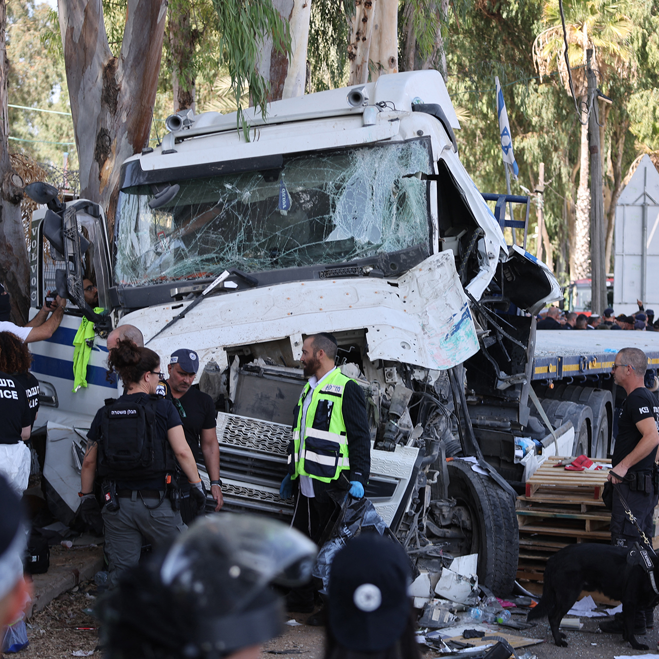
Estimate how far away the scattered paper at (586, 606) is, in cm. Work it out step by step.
Edge pixels: (570, 609), (610, 613)
Actual span: about 29.5 cm
Span in pixels = sqrt((610 - 570)^2 + (613 - 609)^2) = 40 px
Focal length: about 910 px
Distance from the camera = focal length * actual span / span in pixels = 910 * 29.5 / 40 = 671.1 cm
